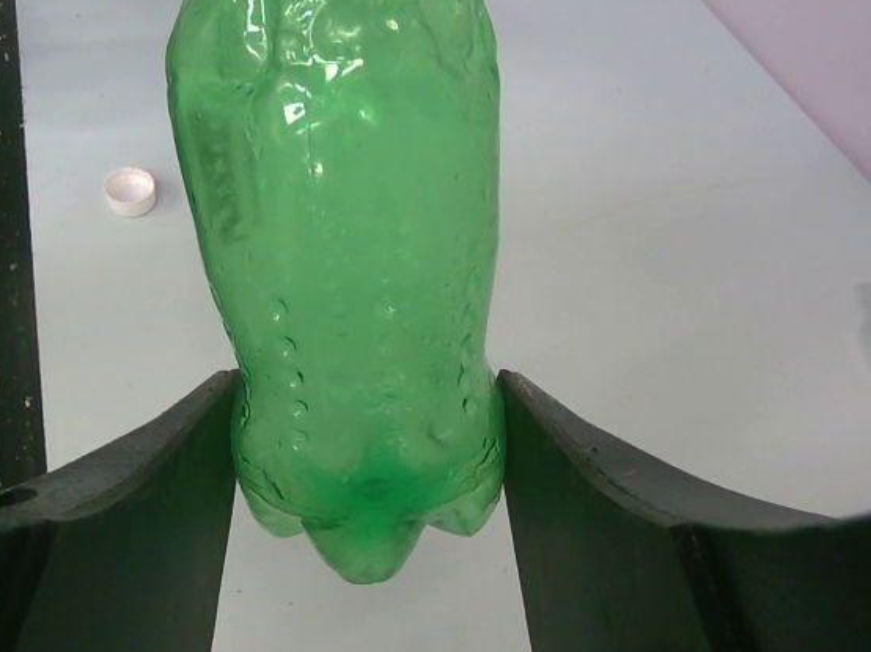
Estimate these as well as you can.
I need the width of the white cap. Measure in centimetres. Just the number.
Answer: 3.4
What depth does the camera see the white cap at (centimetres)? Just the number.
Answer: 39.6
